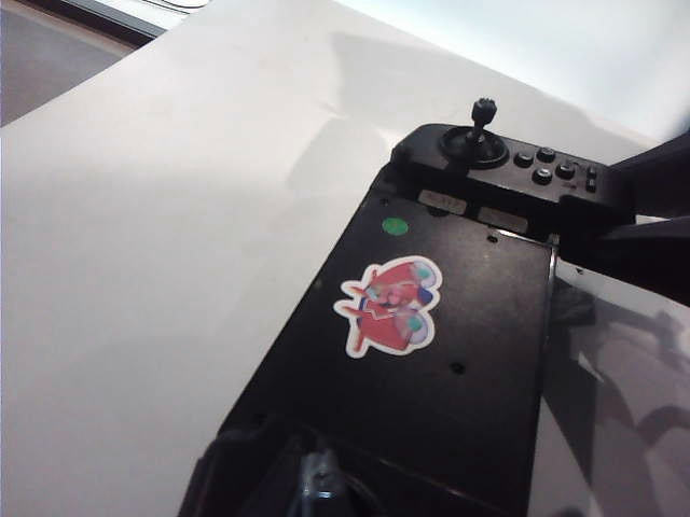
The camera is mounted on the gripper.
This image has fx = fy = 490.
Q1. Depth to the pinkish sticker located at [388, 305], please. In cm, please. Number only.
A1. 16.7

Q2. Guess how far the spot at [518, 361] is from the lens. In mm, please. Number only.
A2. 160

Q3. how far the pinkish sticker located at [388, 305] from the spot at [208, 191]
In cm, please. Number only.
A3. 10.7

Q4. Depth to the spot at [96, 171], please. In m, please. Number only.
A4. 0.214

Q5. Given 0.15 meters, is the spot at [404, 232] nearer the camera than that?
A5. Nope

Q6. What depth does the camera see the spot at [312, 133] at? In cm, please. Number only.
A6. 27.6

